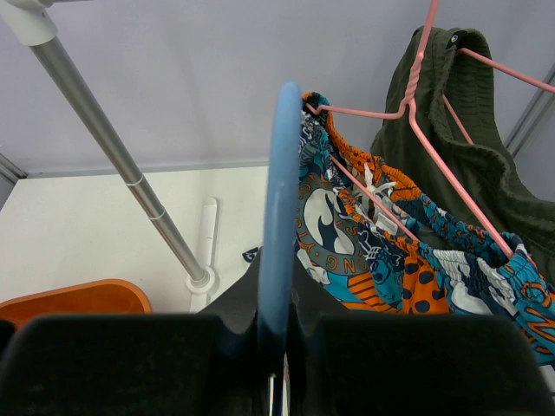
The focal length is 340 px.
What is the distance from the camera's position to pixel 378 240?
0.347 meters

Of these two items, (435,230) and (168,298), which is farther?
(168,298)

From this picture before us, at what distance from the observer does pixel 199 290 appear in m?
0.608

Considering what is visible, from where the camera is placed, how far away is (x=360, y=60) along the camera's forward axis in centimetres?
57.8

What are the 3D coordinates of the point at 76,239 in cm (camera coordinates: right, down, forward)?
(-43.9, 6.0, 72.4)

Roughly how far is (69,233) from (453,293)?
76.4 centimetres

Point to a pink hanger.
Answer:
(412, 87)

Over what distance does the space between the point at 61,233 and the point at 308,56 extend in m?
0.634

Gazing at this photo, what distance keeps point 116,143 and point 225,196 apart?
43.0cm

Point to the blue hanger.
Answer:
(279, 191)

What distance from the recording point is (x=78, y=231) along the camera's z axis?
28.88 inches

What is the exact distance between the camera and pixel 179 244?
0.492m

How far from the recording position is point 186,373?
0.122 feet

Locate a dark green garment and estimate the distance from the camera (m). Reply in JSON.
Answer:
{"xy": [460, 147], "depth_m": 0.310}

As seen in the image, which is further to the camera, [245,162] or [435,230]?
[245,162]

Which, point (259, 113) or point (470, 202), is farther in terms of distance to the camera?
point (259, 113)

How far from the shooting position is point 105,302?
519mm

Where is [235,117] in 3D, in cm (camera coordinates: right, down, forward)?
(-9.3, -19.2, 69.0)

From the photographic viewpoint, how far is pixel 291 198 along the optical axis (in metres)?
0.088

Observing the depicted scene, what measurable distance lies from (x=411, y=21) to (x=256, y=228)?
450 millimetres
